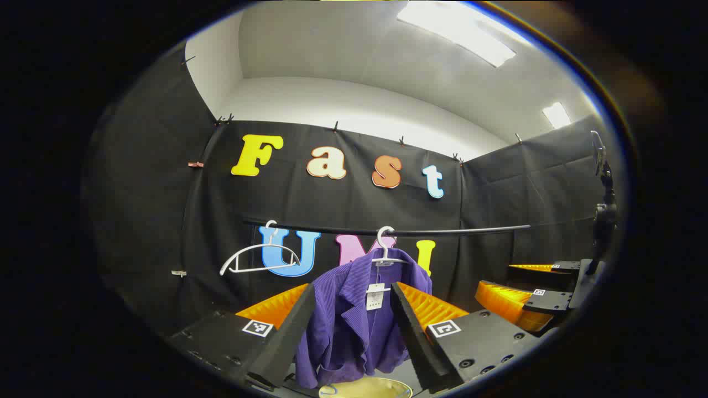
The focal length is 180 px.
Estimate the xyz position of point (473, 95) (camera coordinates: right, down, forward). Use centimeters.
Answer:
(152.2, -154.5, 146.4)

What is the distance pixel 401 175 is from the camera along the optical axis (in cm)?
111.0

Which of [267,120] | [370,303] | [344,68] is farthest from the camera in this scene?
[344,68]

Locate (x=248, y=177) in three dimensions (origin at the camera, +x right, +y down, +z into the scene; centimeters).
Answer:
(-62.0, -16.4, 89.4)

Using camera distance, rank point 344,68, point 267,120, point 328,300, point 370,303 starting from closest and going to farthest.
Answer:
1. point 328,300
2. point 370,303
3. point 267,120
4. point 344,68

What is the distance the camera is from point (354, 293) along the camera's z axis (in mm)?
342

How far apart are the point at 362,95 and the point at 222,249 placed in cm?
216.7

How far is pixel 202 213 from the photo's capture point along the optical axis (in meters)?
0.760

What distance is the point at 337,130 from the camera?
1.127 metres

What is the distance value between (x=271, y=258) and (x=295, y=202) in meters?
0.371

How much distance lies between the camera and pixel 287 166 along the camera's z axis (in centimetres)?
96.6

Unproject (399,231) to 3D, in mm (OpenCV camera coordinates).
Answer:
(114, 83, 430)

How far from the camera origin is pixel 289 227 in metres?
0.532

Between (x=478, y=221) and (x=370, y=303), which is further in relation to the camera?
(x=478, y=221)

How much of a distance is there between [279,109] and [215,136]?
0.751 meters

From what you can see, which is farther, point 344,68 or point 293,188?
point 344,68

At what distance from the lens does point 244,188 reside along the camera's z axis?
0.873 meters

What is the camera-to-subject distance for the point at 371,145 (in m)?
1.152

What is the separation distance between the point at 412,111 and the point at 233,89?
2.214 metres

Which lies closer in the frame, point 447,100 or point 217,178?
point 217,178

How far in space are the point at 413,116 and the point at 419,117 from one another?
0.266 feet

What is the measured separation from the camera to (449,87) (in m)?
1.499

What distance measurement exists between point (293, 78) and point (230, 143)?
149.0cm
